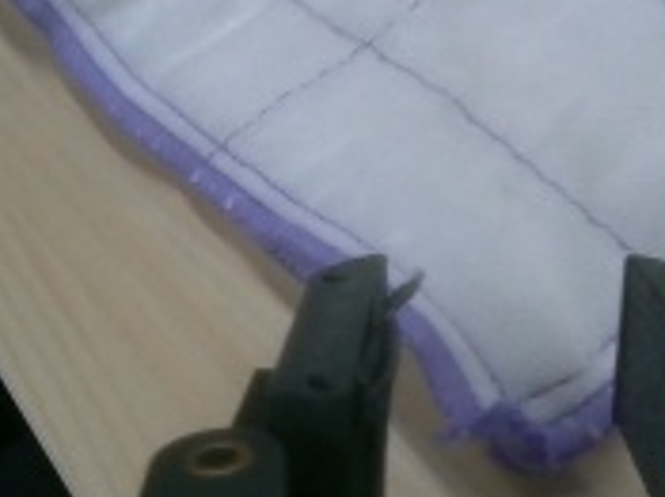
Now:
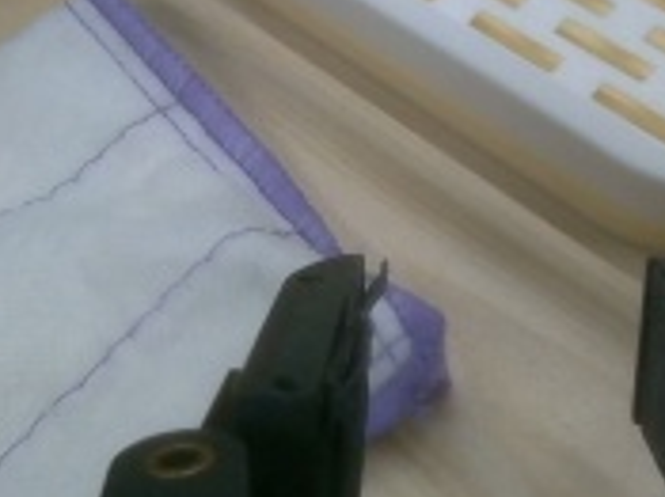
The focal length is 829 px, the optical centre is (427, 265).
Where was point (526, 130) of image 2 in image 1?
out of view
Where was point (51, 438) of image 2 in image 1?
out of view
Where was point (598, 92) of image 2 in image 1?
out of view
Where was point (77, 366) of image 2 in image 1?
out of view
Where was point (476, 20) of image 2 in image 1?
out of view
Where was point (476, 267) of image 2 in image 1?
out of view
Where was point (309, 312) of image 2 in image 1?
on the gripper
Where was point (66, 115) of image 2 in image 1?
out of view
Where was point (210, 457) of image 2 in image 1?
on the gripper
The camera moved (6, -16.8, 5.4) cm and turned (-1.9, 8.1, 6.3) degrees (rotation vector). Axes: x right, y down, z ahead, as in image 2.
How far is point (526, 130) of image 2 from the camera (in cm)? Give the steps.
Match in image 1: out of view, so can't triangulate
Depth ≈ 15.8 cm
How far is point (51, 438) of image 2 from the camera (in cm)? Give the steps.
Match in image 1: out of view, so can't triangulate
Depth ≈ 15.6 cm
